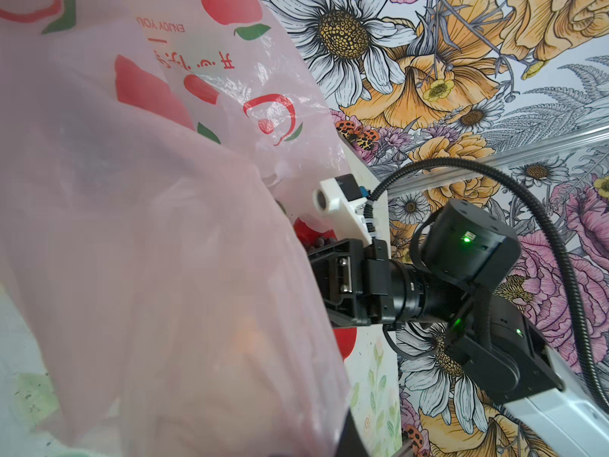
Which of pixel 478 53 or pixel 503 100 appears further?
pixel 503 100

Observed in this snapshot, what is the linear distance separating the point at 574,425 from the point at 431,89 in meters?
0.580

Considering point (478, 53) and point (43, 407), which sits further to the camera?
point (478, 53)

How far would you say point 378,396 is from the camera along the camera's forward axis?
2.025 feet

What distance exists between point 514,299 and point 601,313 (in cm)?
15.8

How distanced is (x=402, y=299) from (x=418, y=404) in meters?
0.694

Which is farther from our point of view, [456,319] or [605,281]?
[605,281]

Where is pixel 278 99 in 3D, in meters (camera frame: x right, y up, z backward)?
(-0.026, 0.121, -0.256)

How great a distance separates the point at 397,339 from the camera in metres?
0.822

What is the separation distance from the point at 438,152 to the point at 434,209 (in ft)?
0.621

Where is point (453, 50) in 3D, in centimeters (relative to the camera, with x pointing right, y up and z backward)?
(29.9, 33.2, -48.4)

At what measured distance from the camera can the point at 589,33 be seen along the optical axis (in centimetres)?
43.5

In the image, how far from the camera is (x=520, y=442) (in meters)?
0.589

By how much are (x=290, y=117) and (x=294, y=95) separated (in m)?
0.020

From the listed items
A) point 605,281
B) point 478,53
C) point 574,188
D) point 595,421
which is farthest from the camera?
point 574,188

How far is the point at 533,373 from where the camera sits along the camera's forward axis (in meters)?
0.214

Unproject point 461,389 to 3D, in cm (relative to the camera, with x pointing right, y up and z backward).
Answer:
(42.8, -40.6, -68.5)

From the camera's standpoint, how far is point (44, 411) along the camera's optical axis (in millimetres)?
212

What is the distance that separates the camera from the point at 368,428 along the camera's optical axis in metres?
0.559

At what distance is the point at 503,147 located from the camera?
2.362 ft

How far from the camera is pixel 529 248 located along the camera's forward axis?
2.188ft

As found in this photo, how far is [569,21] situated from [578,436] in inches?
23.68

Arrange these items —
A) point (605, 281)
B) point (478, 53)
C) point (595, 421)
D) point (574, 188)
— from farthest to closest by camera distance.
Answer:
point (574, 188) → point (605, 281) → point (478, 53) → point (595, 421)
